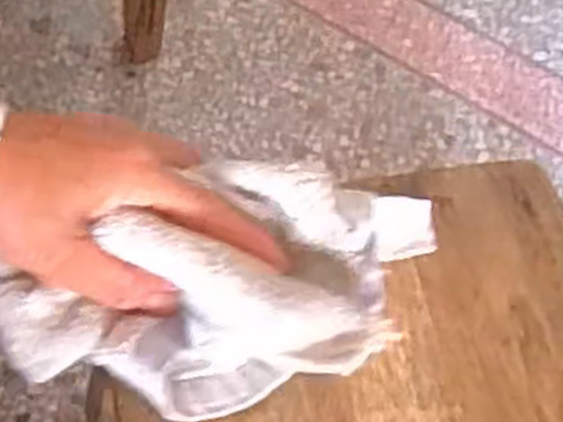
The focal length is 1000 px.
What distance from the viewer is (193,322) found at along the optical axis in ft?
1.31

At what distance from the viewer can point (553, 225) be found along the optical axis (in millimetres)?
464

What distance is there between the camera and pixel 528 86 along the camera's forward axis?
902 mm

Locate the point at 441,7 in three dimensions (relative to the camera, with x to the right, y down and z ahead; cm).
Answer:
(13.7, -18.1, 92.3)

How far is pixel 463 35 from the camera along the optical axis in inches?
36.00

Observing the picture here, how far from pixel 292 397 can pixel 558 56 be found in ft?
1.97

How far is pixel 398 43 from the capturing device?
899 millimetres

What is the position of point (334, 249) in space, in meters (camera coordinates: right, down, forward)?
(0.020, 0.016, 0.414)

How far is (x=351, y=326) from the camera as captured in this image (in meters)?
0.39

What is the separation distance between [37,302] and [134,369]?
46 millimetres

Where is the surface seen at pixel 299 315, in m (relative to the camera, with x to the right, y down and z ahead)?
(0.005, 0.040, 0.387)

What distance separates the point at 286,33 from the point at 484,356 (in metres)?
0.51

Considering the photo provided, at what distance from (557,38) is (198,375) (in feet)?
2.07

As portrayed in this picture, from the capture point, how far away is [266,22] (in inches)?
34.83

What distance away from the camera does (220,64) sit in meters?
0.86

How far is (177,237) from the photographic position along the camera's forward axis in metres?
0.38
